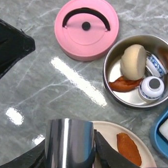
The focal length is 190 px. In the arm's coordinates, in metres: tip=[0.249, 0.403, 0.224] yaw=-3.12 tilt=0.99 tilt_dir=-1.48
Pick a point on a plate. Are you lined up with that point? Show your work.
Plate: pixel (108, 128)
Spot straight below the gripper: (75, 135)
Error right in the picture ≈ 0.029 m
Error up in the picture ≈ 0.011 m
Picture right, in the arm's axes = (cos(yaw), sin(yaw)) = (cos(-3.12), sin(-3.12)) = (-1.000, -0.022)
Picture up, in the arm's axes = (-sin(yaw), cos(yaw)) = (0.022, -1.000)
Move = error right × picture right + error up × picture up = 0.029 × (-1.000, -0.022) + 0.011 × (0.022, -1.000) = (-0.029, -0.012) m
Target = tip + move = (0.249, 0.403) + (-0.029, -0.012) = (0.220, 0.391) m
Length of the move = √((-0.029)² + (-0.012)²) = 0.031 m
Lined up (within 0.02 m)? 0.031 ≥ 0.02, so no
